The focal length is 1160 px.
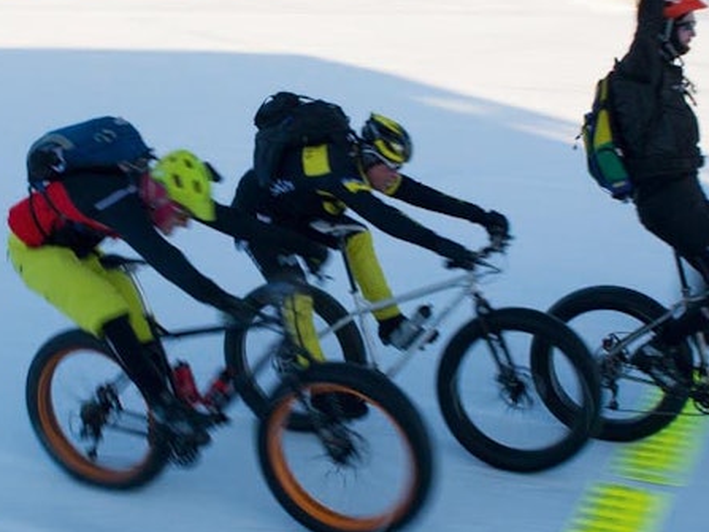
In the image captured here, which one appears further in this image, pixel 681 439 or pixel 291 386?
pixel 681 439

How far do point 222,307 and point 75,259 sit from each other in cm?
76

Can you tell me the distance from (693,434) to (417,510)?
5.64 feet

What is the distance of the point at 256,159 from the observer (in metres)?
4.98

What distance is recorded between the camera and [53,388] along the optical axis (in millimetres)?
4763

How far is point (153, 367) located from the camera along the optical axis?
447cm

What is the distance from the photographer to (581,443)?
15.5ft

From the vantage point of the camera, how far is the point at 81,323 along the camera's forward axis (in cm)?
444

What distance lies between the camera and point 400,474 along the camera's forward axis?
440cm

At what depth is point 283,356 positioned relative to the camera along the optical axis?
181 inches

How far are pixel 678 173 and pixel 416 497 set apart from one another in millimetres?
1719

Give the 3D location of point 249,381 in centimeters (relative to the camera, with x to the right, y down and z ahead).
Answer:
(-45, 50, 496)

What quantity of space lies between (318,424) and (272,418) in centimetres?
18

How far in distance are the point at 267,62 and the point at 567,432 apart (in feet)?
36.0

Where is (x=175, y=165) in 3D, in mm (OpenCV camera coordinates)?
(-657, -364, 4219)

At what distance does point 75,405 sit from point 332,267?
3004 mm

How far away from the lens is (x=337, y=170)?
4.72 metres

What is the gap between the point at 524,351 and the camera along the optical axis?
16.0ft

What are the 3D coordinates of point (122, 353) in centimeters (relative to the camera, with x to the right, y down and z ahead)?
(-90, 34, 445)
